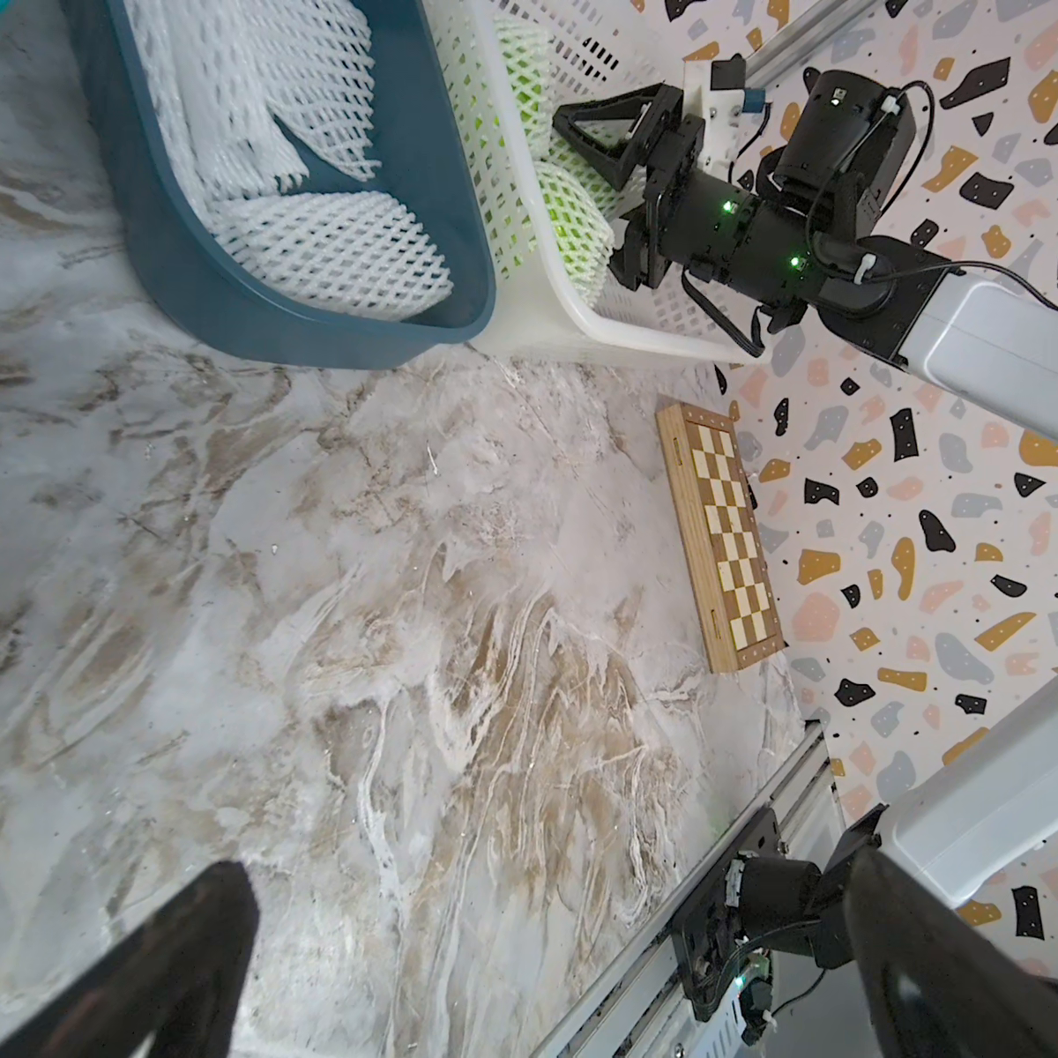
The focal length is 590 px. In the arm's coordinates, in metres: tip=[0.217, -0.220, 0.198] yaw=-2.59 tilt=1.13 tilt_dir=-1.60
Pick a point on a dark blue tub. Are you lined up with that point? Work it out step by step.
Dark blue tub: at (206, 292)
Spot straight below the gripper: (149, 849)
Error right in the image ≈ -0.036 m, after correcting for the viewing angle (in raw pixels, the point is right of the landing spot)
Error up in the image ≈ 0.176 m
Image right, in the arm's axes = (cos(yaw), sin(yaw)) = (cos(-2.59), sin(-2.59)) = (-0.852, -0.524)
Image up, in the arm's axes = (-sin(yaw), cos(yaw)) = (0.524, -0.852)
Move = error right · image right + error up · image up = -0.036 · (-0.852, -0.524) + 0.176 · (0.524, -0.852) = (0.123, -0.131) m
Goal = tip + move = (0.217, -0.220) + (0.123, -0.131) = (0.340, -0.351) m
Length of the move = √(0.123² + (-0.131)²) = 0.180 m
Lined up (within 0.02 m)? 0.180 ≥ 0.02, so no
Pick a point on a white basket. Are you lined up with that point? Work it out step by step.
White basket: at (577, 332)
Spot straight below the gripper: (149, 849)
Error right in the image ≈ 0.118 m
Error up in the image ≈ 0.230 m
Image right, in the arm's axes = (cos(yaw), sin(yaw)) = (cos(-2.59), sin(-2.59)) = (-0.852, -0.524)
Image up, in the arm's axes = (-sin(yaw), cos(yaw)) = (0.524, -0.852)
Move = error right · image right + error up · image up = 0.118 · (-0.852, -0.524) + 0.230 · (0.524, -0.852) = (0.020, -0.258) m
Goal = tip + move = (0.217, -0.220) + (0.020, -0.258) = (0.237, -0.478) m
Length of the move = √(0.020² + (-0.258)²) = 0.259 m
Lined up (within 0.02 m)? 0.259 ≥ 0.02, so no
